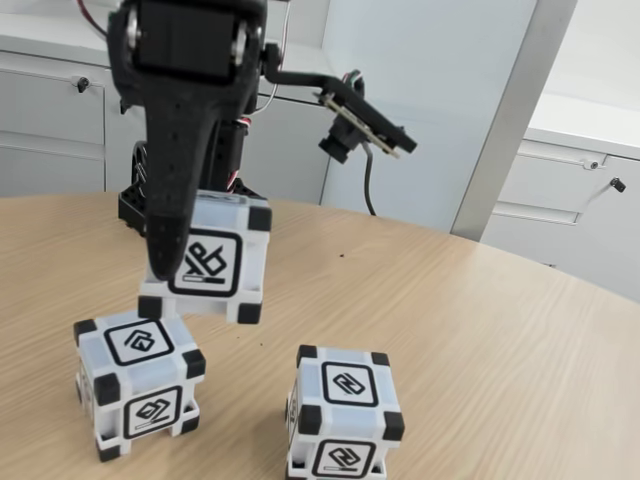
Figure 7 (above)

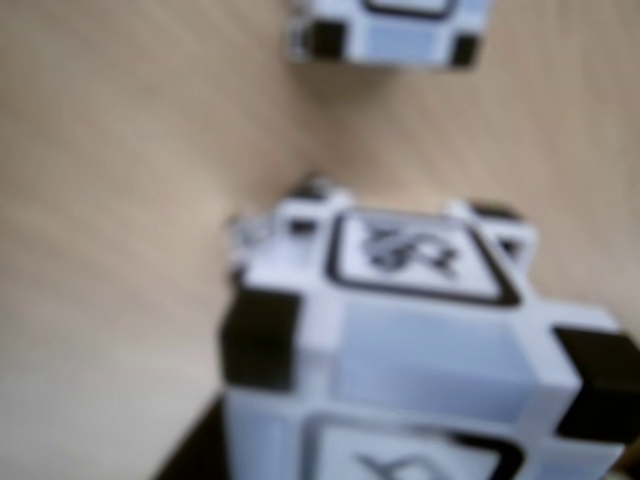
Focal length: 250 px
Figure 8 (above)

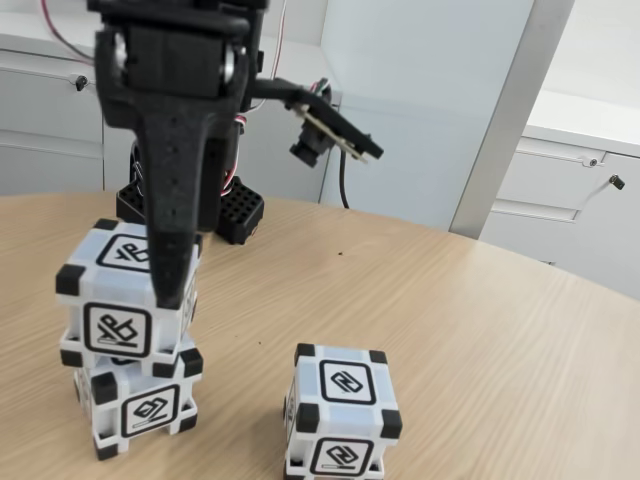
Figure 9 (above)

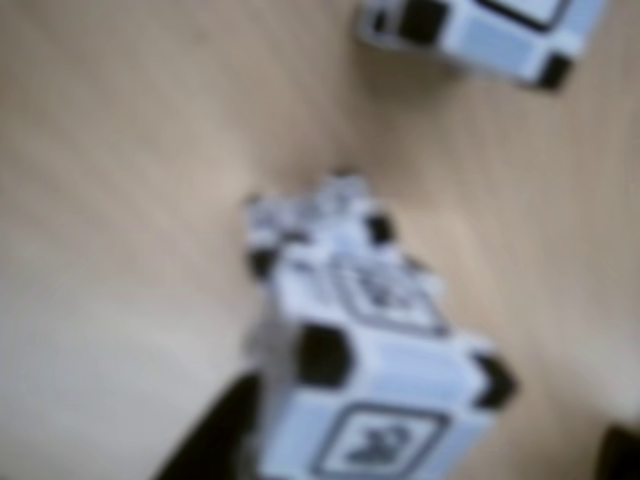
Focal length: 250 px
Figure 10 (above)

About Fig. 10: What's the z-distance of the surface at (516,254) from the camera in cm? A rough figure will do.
14
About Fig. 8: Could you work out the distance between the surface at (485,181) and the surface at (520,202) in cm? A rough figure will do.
2
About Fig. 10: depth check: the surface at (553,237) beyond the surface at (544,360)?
No
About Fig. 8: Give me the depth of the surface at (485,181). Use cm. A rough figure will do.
13
